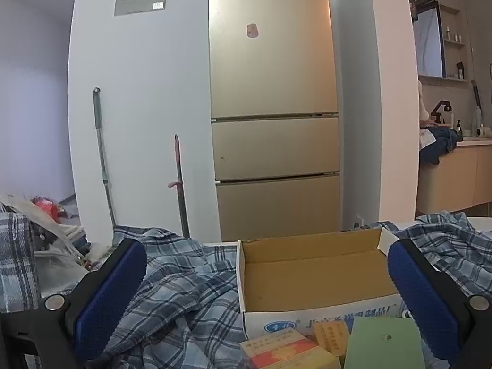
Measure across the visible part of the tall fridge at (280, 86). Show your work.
Real size: about 51.3 cm
Opposite edges: (211, 91), (336, 83)
Size in the image = sqrt((336 - 211)^2 + (91 - 83)^2) = 125 px
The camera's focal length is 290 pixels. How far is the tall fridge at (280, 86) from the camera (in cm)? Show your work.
Depth = focal length * real size / size in the image = 290 * 51.3 / 125 = 119.0 cm
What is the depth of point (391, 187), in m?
1.356
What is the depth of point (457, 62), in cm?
180.2
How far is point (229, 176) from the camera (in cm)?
114.8
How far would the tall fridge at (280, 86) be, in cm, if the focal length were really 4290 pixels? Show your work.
Depth = focal length * real size / size in the image = 4290 * 51.3 / 125 = 1760.6 cm
